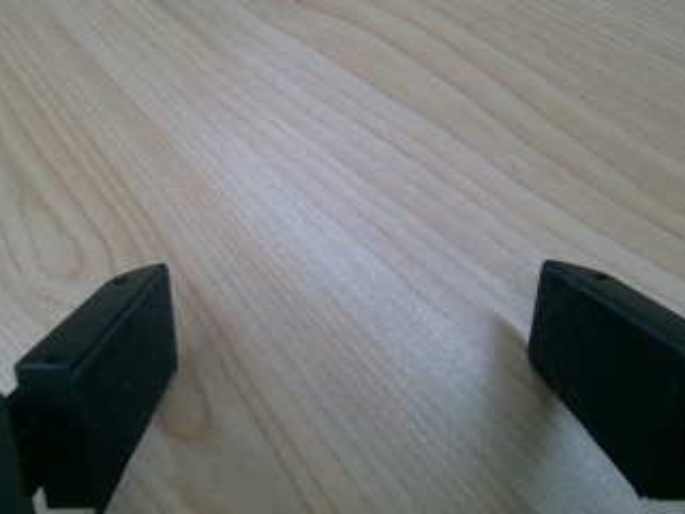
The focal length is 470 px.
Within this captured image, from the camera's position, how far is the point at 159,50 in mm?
148

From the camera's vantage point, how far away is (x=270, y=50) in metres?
0.150

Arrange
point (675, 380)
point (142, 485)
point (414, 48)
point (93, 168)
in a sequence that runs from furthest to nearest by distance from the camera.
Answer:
point (414, 48), point (93, 168), point (142, 485), point (675, 380)

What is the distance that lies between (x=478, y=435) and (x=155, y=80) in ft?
0.437

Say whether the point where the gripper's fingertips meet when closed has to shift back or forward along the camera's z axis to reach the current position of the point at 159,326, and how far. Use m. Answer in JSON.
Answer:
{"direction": "back", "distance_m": 0.032}

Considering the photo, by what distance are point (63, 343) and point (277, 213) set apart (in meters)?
0.068

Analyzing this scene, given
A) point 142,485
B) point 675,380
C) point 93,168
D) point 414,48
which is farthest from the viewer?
point 414,48

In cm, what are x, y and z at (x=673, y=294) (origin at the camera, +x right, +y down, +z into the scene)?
(8.0, 0.9, 11.8)

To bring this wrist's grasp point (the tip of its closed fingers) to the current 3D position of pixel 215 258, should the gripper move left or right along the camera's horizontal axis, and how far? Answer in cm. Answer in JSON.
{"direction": "left", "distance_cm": 3.3}

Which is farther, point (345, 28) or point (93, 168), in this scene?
point (345, 28)

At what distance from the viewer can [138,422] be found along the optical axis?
0.232ft

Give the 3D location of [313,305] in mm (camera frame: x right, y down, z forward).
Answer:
(-7, 11, 109)

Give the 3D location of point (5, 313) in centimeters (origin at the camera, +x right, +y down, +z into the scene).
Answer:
(-7.8, 1.3, 10.3)

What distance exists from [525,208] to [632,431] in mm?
69

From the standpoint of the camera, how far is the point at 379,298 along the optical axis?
0.364 ft

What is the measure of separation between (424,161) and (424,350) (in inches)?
2.13

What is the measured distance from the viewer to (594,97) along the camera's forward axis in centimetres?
14.8

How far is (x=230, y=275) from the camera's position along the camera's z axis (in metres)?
0.111

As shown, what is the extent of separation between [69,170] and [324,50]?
3.40 inches

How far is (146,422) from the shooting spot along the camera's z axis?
7.4cm

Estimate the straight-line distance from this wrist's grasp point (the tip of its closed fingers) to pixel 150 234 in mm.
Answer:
52

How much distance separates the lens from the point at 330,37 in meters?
0.155

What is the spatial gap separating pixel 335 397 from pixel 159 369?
0.037m

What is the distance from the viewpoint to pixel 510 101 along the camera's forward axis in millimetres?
145

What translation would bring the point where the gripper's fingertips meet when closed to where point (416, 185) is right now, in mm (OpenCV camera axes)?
(18, -26, 15)

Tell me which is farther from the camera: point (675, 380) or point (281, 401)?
point (281, 401)
